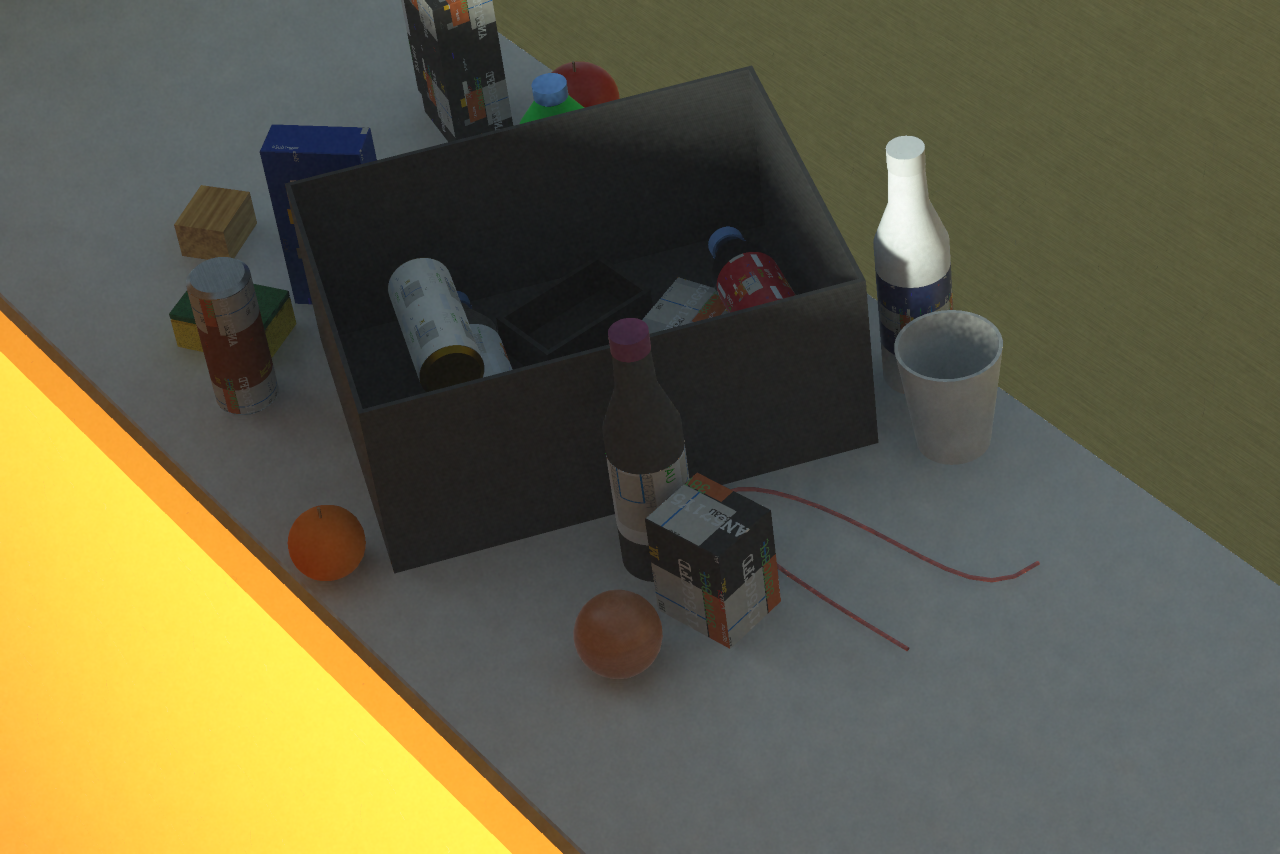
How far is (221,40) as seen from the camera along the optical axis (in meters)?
3.083

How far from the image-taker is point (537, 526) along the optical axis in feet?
8.298

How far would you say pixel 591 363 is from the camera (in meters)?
2.436

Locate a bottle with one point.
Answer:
(908,252)

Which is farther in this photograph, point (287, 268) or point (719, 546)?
point (287, 268)

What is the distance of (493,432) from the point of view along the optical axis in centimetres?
245.4

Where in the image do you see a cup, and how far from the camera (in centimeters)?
[950, 382], 246.7 centimeters

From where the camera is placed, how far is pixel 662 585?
2.433m

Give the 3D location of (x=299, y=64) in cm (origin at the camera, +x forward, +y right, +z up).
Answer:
(304.0, -32.2, 34.3)

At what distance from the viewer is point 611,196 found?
2.719 metres

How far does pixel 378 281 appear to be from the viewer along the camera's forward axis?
2710 mm

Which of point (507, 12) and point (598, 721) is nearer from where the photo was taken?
point (598, 721)

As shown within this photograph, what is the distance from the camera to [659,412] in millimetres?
2383

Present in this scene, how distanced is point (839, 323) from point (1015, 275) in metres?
1.545

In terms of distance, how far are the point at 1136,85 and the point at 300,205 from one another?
6.157 ft

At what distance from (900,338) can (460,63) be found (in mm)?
556

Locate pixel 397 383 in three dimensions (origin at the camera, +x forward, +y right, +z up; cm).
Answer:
(268.2, -20.2, 3.6)

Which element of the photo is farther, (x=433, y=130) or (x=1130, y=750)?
(x=433, y=130)

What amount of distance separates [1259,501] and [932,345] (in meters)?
1.215
